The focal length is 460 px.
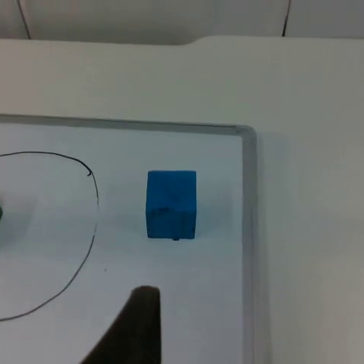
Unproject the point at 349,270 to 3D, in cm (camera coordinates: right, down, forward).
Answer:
(16.2, 8.6, 45.2)

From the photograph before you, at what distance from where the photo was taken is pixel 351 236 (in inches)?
18.79

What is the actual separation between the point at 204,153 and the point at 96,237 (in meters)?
0.164

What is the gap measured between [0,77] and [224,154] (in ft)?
1.100

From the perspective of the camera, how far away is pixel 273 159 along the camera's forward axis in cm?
54.5

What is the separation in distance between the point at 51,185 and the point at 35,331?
16.9 cm

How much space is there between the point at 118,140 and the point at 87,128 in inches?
1.77

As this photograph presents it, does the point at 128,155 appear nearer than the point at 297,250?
No

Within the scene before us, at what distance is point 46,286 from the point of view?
0.442 m

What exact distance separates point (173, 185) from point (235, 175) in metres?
0.103

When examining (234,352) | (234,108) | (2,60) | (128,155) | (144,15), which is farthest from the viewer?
(144,15)

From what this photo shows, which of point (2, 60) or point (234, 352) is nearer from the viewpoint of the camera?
point (234, 352)

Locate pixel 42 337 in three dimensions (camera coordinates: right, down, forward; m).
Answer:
(-0.125, 0.139, 0.411)

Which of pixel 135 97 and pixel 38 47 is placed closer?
pixel 135 97

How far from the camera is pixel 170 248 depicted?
1.528 ft

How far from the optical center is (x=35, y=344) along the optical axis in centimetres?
40.8

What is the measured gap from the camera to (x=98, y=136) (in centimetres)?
56.9

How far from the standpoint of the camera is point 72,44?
0.694 m

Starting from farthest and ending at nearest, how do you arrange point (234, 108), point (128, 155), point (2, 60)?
point (2, 60) > point (234, 108) > point (128, 155)

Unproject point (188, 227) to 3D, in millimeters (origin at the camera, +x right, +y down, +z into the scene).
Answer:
(6, 46, 458)

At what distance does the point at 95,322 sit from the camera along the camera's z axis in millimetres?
419

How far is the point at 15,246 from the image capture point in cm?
47.1

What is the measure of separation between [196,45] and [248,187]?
27.4 centimetres
